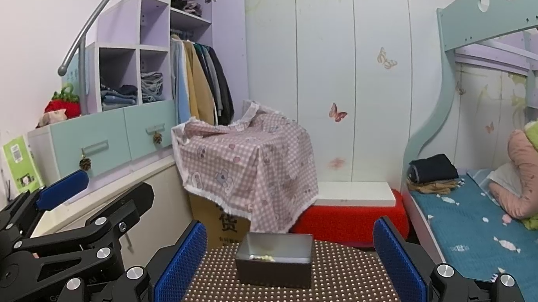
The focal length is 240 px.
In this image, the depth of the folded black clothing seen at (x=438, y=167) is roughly 1.345 metres.
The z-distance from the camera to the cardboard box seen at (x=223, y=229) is 1.196 metres.
